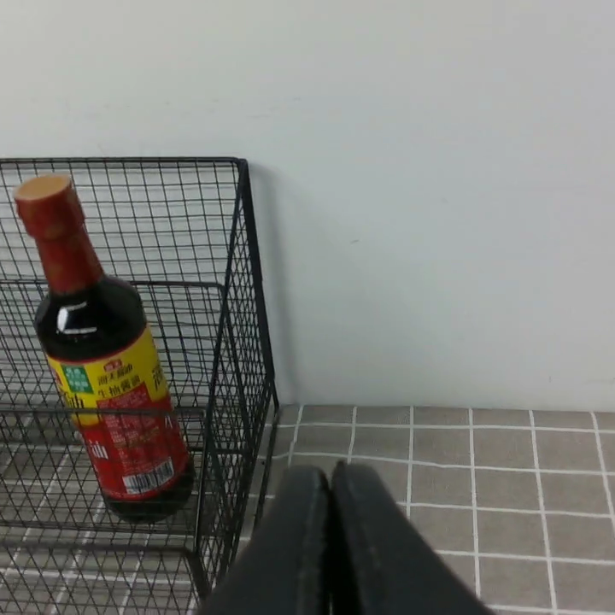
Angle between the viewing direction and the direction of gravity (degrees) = 52°
